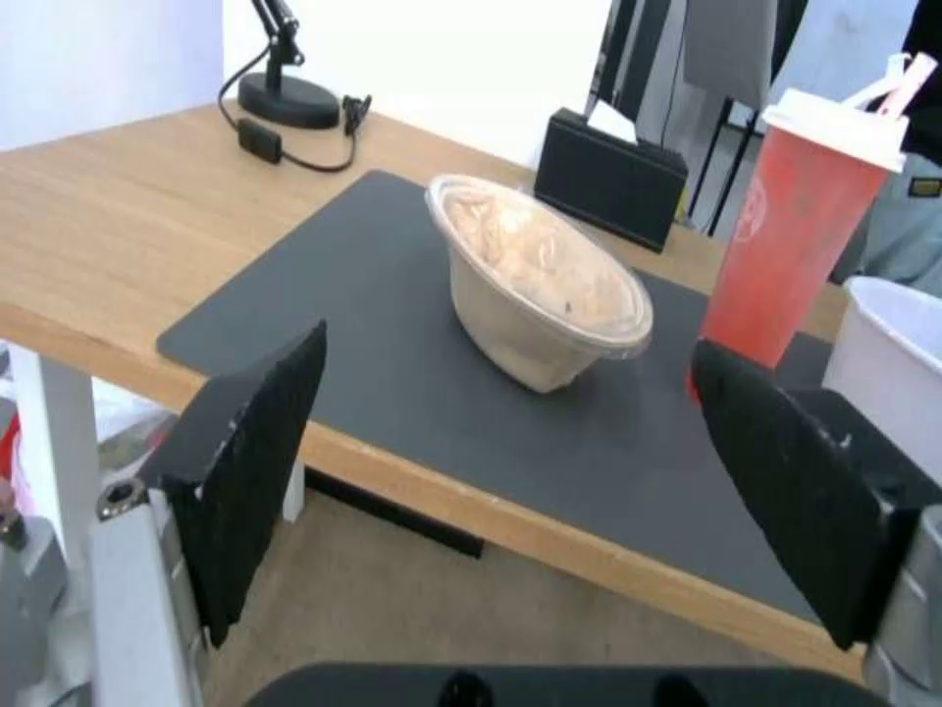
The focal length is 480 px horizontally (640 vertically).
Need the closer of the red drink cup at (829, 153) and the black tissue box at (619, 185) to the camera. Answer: The red drink cup
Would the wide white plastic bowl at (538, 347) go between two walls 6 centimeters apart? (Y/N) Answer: N
